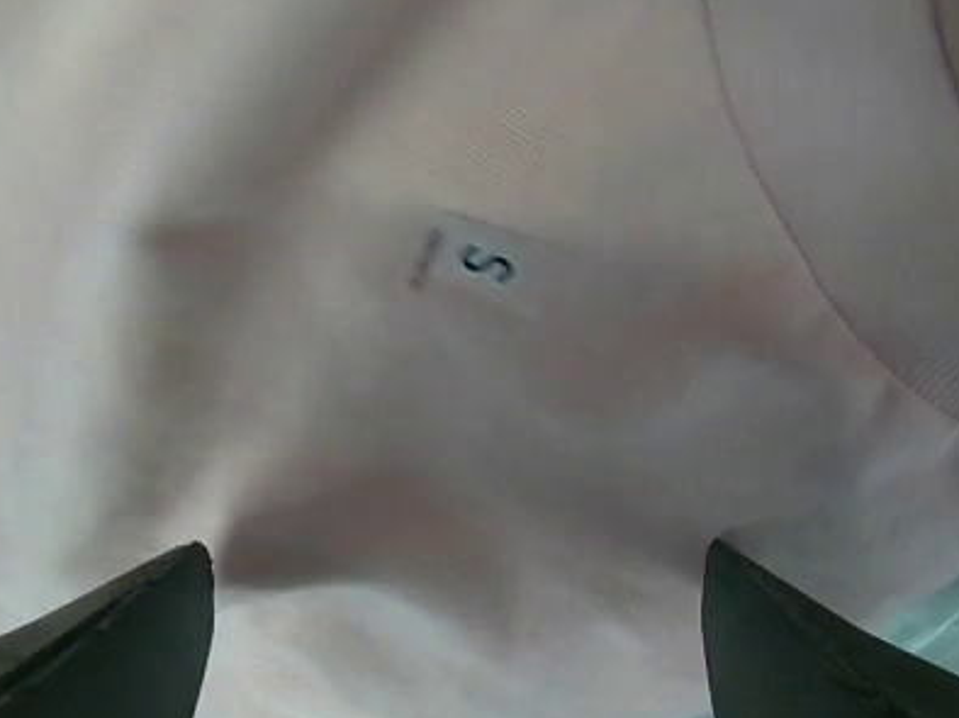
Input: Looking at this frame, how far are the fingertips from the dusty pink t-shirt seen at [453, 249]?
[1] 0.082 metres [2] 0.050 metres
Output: 2
